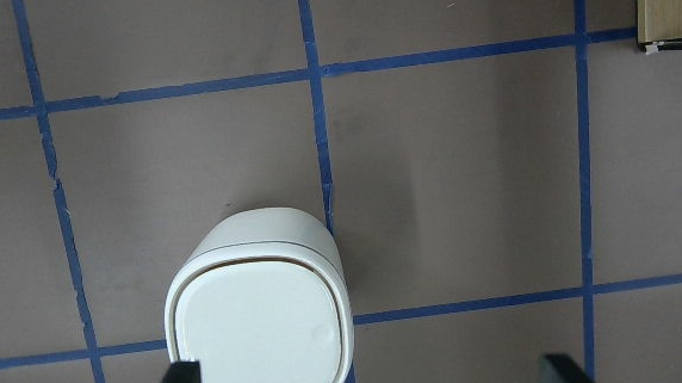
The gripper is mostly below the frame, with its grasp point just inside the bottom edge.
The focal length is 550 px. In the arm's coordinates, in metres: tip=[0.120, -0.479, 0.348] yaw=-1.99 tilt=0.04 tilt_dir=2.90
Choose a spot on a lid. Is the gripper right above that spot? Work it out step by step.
Lid: at (258, 321)
Going straight down, the gripper lands at: (337, 181)
Offset right in the picture ≈ -0.060 m
Offset up in the picture ≈ -0.077 m
Picture right, in the arm's axes = (cos(yaw), sin(yaw)) = (cos(-1.99), sin(-1.99)) = (-0.407, -0.913)
Picture up, in the arm's axes = (-sin(yaw), cos(yaw)) = (0.913, -0.407)
Move = offset right × picture right + offset up × picture up = -0.060 × (-0.407, -0.913) + (-0.077) × (0.913, -0.407) = (-0.046, 0.086) m
Target = tip + move = (0.120, -0.479) + (-0.046, 0.086) = (0.074, -0.393) m
Length of the move = √((-0.046)² + 0.086²) = 0.098 m
Lined up (within 0.02 m)? 0.098 ≥ 0.02, so no
